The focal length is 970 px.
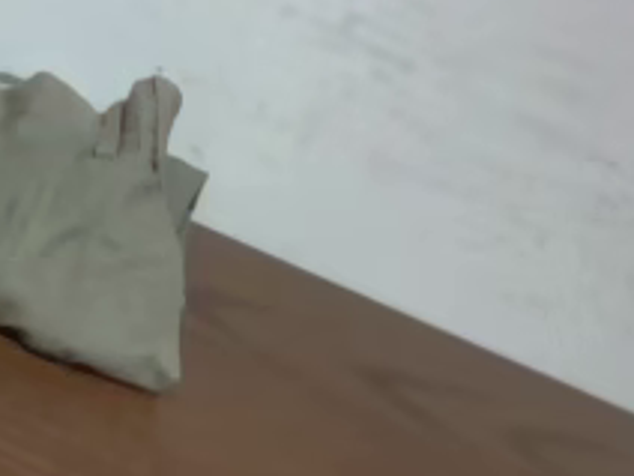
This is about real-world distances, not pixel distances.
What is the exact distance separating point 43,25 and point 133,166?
155mm

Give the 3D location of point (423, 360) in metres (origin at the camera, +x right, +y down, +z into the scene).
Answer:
(0.061, 0.076, 0.626)

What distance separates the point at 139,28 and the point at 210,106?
64mm

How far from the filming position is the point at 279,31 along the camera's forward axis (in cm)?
59.2

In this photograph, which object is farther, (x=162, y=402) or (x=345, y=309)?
(x=345, y=309)

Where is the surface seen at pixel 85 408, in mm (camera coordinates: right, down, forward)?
(-100, 74, 409)

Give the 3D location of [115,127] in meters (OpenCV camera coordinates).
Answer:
(-0.103, -0.057, 0.492)

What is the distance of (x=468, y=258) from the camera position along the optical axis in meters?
0.663

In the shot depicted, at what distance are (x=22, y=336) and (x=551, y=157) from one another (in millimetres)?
355

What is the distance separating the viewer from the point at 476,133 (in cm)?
62.8

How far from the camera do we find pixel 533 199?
0.648 meters

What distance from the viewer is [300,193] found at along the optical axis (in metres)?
0.635

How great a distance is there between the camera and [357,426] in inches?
20.31

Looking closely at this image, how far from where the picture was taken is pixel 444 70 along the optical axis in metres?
0.611

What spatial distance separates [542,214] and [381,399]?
17.4 cm

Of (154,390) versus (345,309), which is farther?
(345,309)

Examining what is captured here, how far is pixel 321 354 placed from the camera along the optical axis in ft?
1.855

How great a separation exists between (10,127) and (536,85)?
311 millimetres

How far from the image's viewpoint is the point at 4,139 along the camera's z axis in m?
0.468
